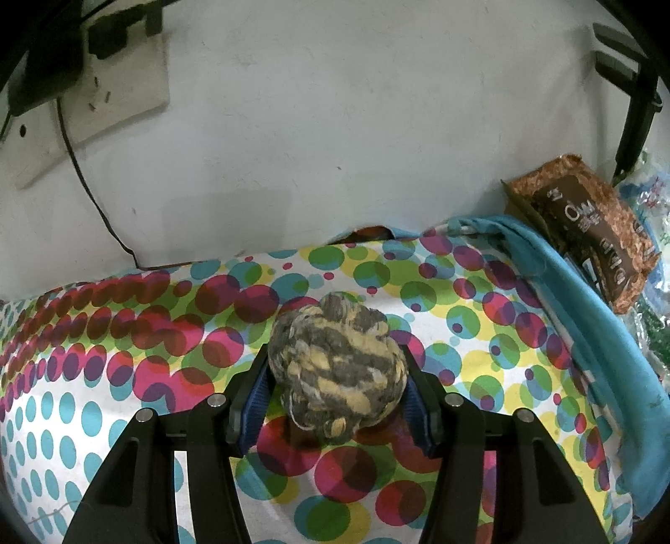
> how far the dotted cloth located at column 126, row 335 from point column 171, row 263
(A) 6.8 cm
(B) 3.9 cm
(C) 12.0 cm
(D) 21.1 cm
(A)
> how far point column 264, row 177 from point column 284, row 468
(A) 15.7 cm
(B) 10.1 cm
(A)
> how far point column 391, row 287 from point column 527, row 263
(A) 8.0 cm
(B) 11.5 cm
(B)
